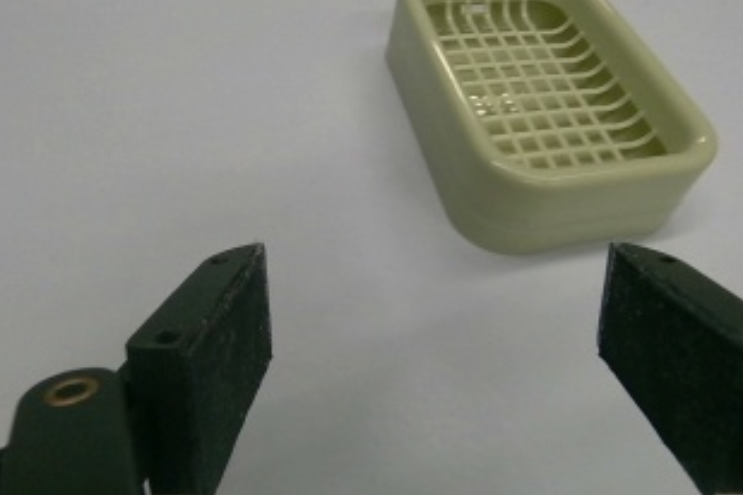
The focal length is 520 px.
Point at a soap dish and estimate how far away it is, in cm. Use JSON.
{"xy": [563, 133], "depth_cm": 18.9}
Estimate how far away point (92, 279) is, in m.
0.15
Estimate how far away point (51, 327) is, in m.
0.14
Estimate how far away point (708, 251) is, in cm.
18.1
